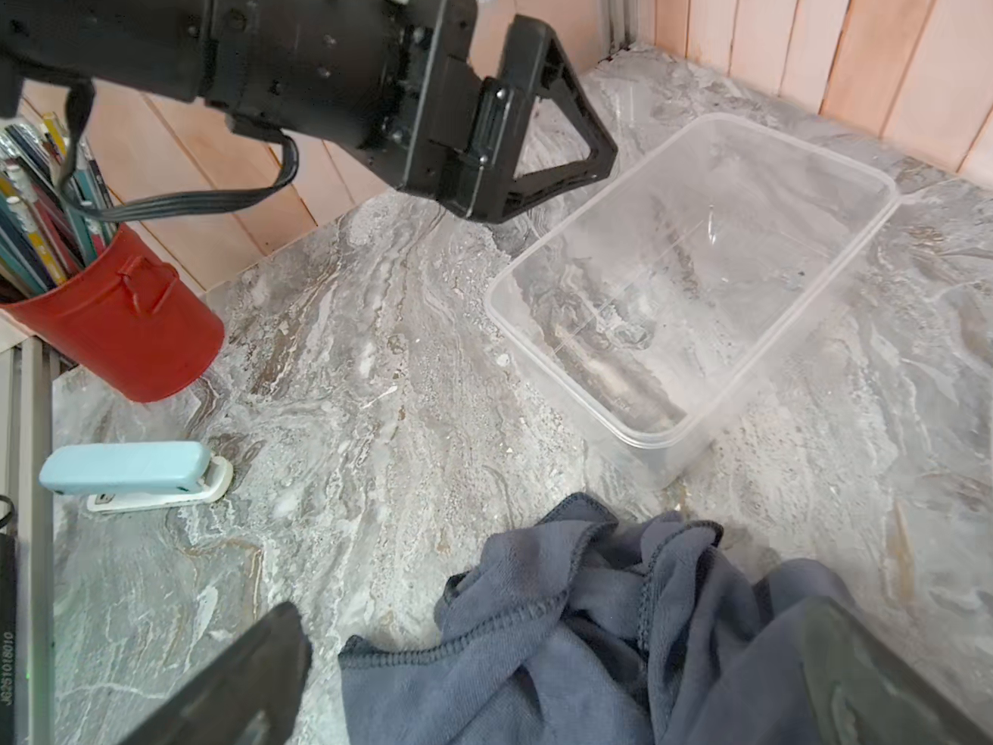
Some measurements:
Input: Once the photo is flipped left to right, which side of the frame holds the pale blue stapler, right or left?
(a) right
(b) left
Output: (a) right
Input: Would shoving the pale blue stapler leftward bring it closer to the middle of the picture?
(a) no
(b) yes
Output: (a) no
